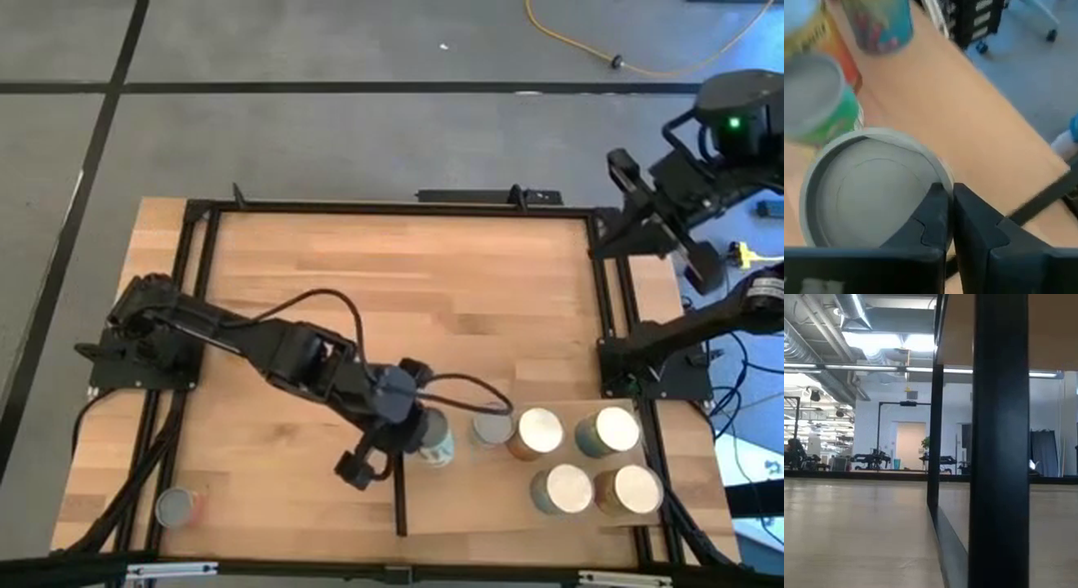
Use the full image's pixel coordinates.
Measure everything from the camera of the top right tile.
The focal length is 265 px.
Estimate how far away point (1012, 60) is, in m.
1.42
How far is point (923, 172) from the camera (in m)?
0.11
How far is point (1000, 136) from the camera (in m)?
0.24
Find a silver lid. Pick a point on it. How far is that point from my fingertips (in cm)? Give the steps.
Where the fingertips would meet: pixel (947, 196), depth ≈ 11.0 cm
Silver lid: pixel (870, 189), depth ≈ 11.7 cm
Ahead = object depth - fingertip depth = 11.7 - 11.0 = 0.7 cm
Right of the fingertips ≈ -3.3 cm
Down from the fingertips ≈ -0.1 cm
Distance = sqrt(ahead^2 + right^2 + down^2) = sqrt(0.7^2 + (-3.3)^2 + (-0.1)^2) = 3.4 cm
